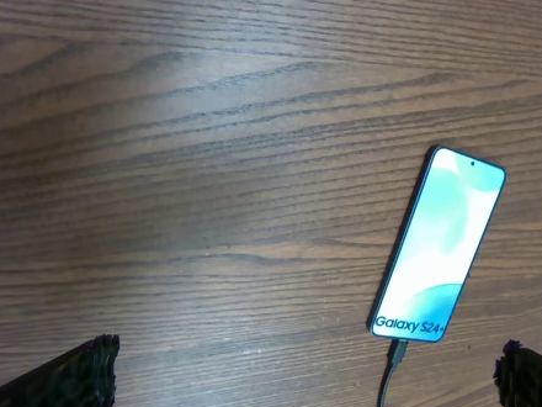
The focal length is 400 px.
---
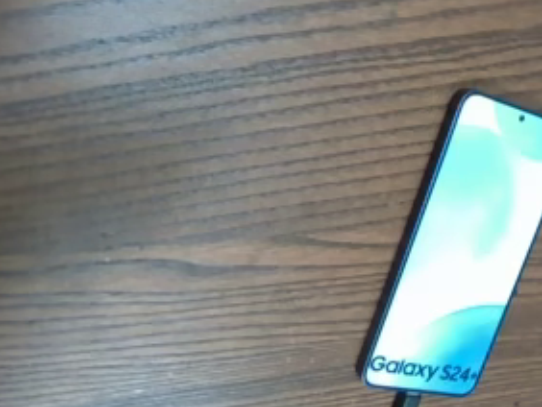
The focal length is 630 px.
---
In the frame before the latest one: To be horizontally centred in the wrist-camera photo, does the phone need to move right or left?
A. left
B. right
A.
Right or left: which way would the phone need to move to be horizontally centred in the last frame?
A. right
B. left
B.
